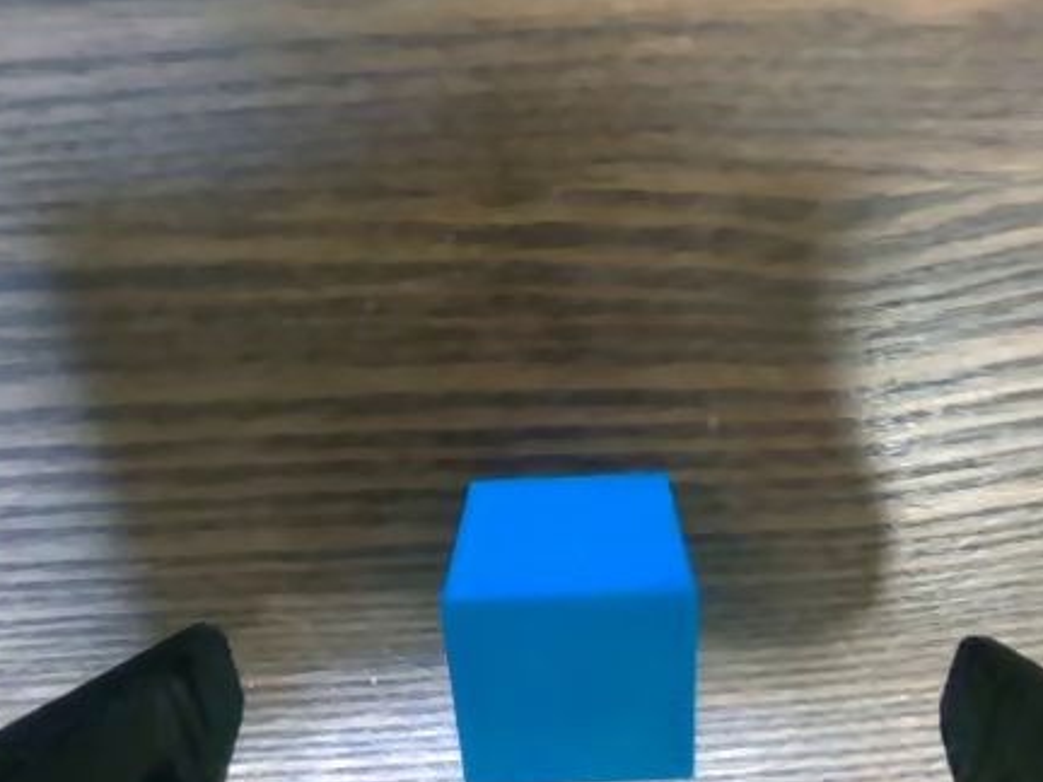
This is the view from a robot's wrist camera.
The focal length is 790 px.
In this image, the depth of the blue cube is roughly 0.08 metres.
